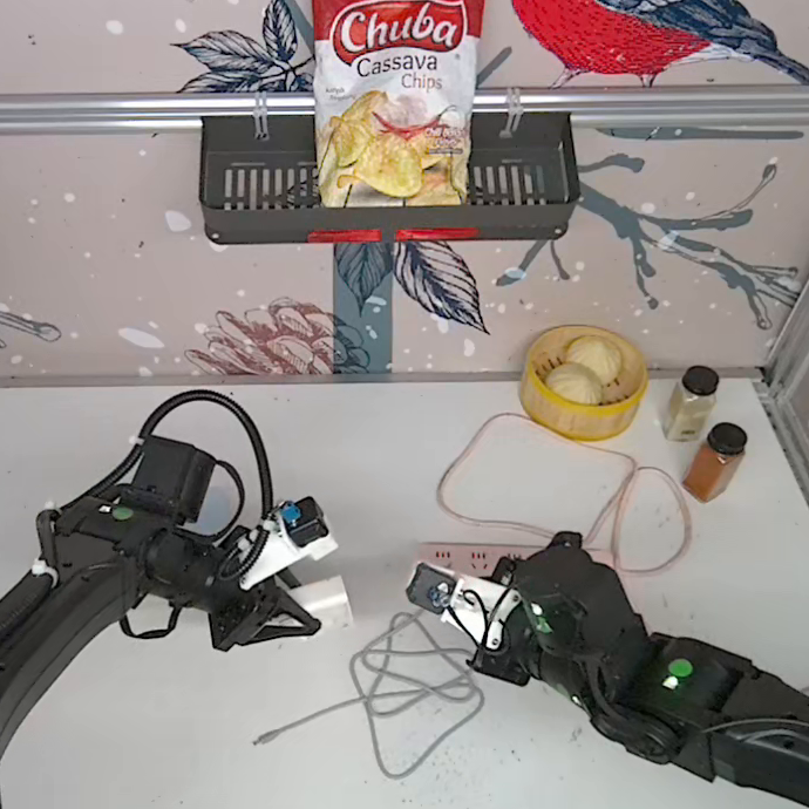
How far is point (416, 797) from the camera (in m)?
0.859
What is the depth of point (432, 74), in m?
0.856
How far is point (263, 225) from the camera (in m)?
0.940
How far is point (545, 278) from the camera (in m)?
1.183
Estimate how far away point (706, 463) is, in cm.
104.5
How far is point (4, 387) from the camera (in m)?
1.256
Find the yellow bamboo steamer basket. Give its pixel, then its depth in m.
(584, 383), 1.128 m
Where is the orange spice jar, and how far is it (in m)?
(713, 468), 1.042 m
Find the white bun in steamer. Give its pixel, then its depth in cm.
(590, 364), 117.3 cm
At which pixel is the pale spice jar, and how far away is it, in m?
(686, 416), 1.118 m
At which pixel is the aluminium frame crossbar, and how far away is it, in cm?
(674, 110), 96.0 cm
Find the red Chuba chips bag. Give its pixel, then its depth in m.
(395, 39), 0.862 m
